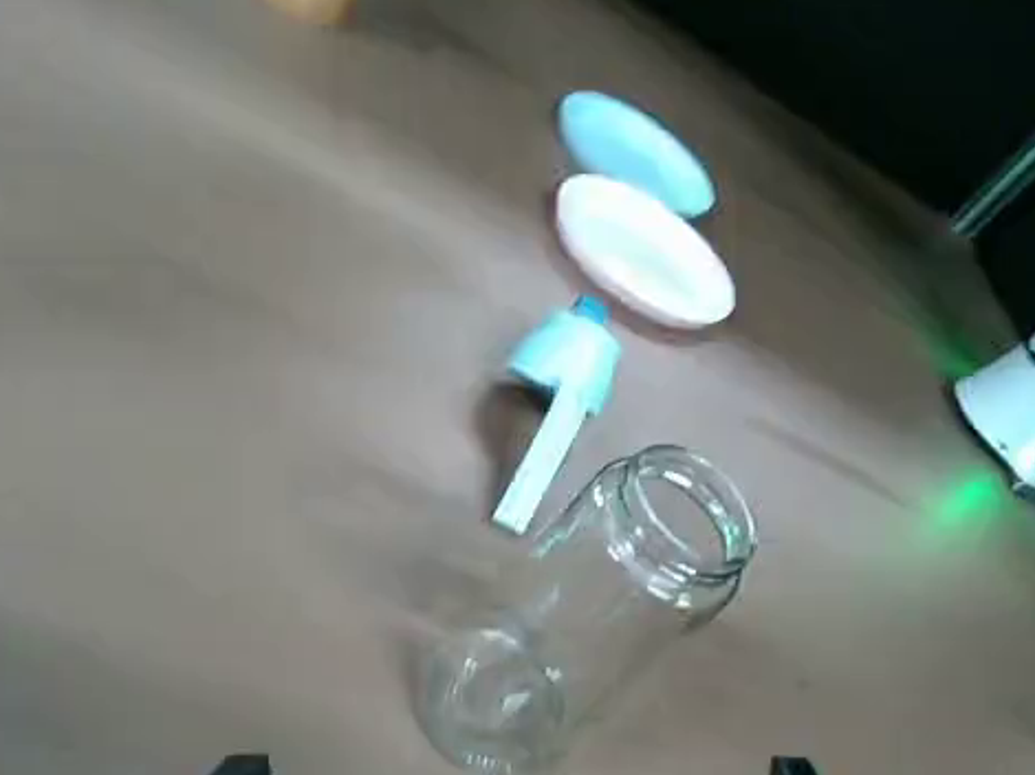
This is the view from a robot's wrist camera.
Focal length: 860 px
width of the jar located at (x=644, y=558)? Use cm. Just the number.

6.7

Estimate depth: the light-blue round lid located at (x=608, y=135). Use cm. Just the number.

88.7

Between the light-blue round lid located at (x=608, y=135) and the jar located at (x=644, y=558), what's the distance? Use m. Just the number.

0.706

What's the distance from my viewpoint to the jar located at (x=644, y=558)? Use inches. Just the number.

11.9

